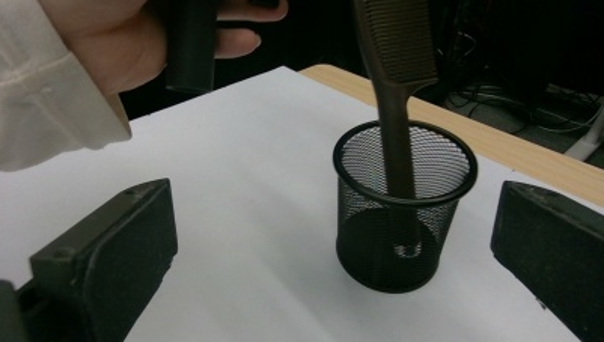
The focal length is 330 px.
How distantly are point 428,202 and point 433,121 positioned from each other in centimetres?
31.1

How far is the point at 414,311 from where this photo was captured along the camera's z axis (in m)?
0.231

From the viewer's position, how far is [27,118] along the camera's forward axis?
134 mm

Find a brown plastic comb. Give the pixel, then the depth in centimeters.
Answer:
[395,80], 19.3 centimeters

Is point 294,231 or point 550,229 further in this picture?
point 294,231

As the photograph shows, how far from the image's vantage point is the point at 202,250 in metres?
0.283

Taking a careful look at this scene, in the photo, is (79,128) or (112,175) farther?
(112,175)

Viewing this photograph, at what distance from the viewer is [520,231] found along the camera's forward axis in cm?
7.5

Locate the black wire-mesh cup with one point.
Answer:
(404, 208)

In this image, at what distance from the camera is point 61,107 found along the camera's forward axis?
136 mm

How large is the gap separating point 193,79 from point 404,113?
0.122 meters

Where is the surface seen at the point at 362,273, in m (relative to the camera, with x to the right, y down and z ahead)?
(0.045, 0.076, 0.242)

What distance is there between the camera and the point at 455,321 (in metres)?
0.224

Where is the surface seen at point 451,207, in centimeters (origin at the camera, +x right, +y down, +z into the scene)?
(9.1, 2.2, 20.0)

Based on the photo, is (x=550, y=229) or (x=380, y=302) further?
(x=380, y=302)

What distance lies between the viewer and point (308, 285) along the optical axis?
251 mm

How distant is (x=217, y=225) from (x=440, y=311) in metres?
0.197

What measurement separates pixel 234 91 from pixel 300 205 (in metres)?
0.276

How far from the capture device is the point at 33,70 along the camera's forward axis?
0.124 meters
